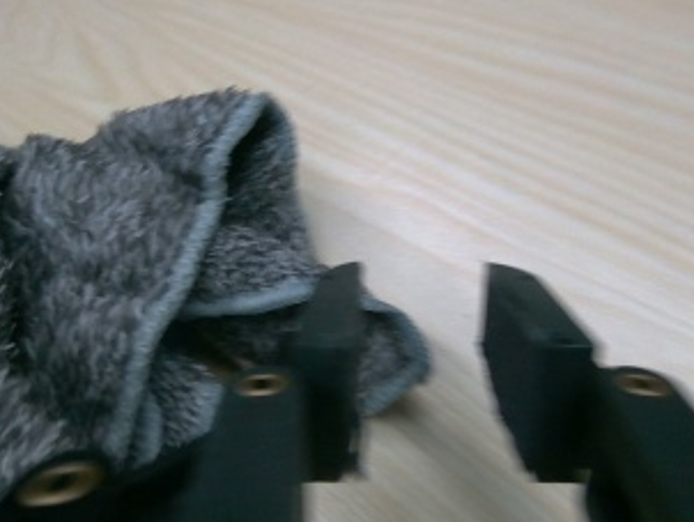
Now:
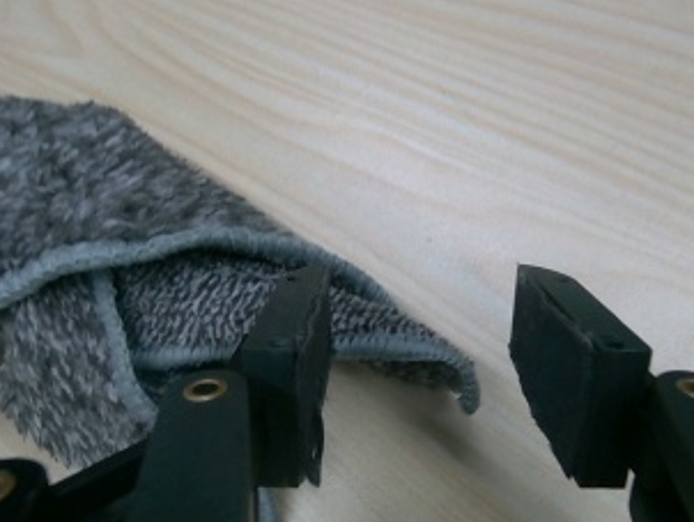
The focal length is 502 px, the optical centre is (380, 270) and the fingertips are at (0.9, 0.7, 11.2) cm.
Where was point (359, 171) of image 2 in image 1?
[394, 237]
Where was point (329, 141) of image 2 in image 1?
[366, 203]
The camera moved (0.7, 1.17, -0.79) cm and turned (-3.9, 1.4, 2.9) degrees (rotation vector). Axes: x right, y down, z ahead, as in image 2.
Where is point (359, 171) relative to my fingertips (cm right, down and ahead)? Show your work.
Match in image 1: (394, 237)
Lens distortion: small
Corrected for the turn = (394, 237) rotated by (3.9, -1.4, -2.9) degrees = (379, 202)
Shift in y = 202 − 171 = 31 px
Pixels from centre = 202 − 270 = -68 px
Depth = (focal length × move down − pixels from centre × move ahead) / shift = (502 × 1.17 − (-68) × (-0.79)) / 31 = (587.34 − 53.72) / 31 = 533.62 / 31 = 17.2 cm
Right of the camera = (x − centre x) × depth / focal length = (359 − 380) × 17.2 / 502 = -0.7 cm
Down from the camera = (y − centre y) × depth / focal length = (171 − 270) × 17.2 / 502 = -3.4 cm
Offset = (right, down, depth) − fingertips = (-0.7, -3.4, 17.2) − (0.9, 0.7, 11.2) = (-1.6, -4.1, 6.0) cm
Would closing now pinch that exact spot? no
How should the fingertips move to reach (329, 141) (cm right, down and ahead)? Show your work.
Match in image 1: (366, 203)
Lens distortion: small
Corrected for the turn = (366, 203) rotated by (3.9, -1.4, -2.9) degrees = (349, 169)
Shift in y = 169 − 141 = 28 px
Pixels from centre = 169 − 270 = -101 px
Depth = (focal length × move down − pixels from centre × move ahead) / shift = (502 × 1.17 − (-101) × (-0.79)) / 28 = (587.34 − 79.79) / 28 = 507.55 / 28 = 18.1 cm
Right of the camera = (x − centre x) × depth / focal length = (329 − 380) × 18.1 / 502 = -1.8 cm
Down from the camera = (y − centre y) × depth / focal length = (141 − 270) × 18.1 / 502 = -4.7 cm
Offset = (right, down, depth) − fingertips = (-1.8, -4.7, 18.1) − (0.9, 0.7, 11.2) = (-2.7, -5.4, 6.9) cm
Would closing now pinch that exact spot? no
